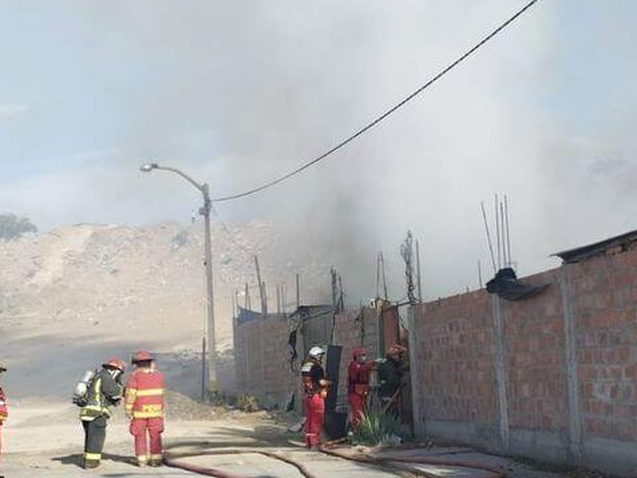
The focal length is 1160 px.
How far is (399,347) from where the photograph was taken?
1943 centimetres

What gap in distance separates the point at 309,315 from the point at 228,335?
37.4 m

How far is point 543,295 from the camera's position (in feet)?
45.9

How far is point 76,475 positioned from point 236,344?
2131 cm

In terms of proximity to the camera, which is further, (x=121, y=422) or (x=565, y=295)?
(x=121, y=422)

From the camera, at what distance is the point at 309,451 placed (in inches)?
697

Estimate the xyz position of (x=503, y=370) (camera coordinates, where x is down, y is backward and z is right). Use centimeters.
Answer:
(172, -1516, 243)

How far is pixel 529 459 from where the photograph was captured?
1421 centimetres

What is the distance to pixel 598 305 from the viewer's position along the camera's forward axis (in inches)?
491

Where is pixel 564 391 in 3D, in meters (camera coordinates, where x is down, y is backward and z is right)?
(1.77, -13.39, 2.84)

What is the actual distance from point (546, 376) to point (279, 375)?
1688 centimetres

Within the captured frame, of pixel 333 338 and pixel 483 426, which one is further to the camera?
pixel 333 338

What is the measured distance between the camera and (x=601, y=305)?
40.7 ft

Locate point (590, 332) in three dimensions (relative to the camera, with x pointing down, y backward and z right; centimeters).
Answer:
(103, -1267, 298)

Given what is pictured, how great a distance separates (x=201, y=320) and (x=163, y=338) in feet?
26.9

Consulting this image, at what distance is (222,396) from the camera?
3503 centimetres

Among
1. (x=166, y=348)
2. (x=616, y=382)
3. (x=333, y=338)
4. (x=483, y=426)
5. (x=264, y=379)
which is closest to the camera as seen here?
(x=616, y=382)

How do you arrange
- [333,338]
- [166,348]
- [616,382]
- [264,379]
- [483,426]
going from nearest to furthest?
1. [616,382]
2. [483,426]
3. [333,338]
4. [264,379]
5. [166,348]

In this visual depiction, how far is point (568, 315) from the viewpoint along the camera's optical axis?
13238 mm

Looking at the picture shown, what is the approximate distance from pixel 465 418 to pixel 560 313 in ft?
11.7

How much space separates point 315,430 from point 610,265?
728cm

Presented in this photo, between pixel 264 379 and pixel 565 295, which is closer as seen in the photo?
pixel 565 295

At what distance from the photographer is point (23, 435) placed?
24549 millimetres
